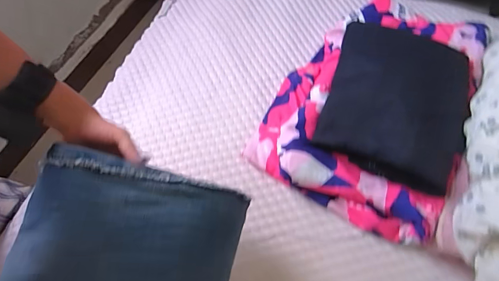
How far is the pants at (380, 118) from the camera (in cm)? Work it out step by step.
Edge pixels: (420, 35), (377, 175)
Real span: about 25.4 cm
Apparent span = sqrt((420 - 377)^2 + (175 - 35)^2) = 146 px
Focal length: about 320 px
Depth = focal length * real span / apparent span = 320 * 25.4 / 146 = 55.7 cm
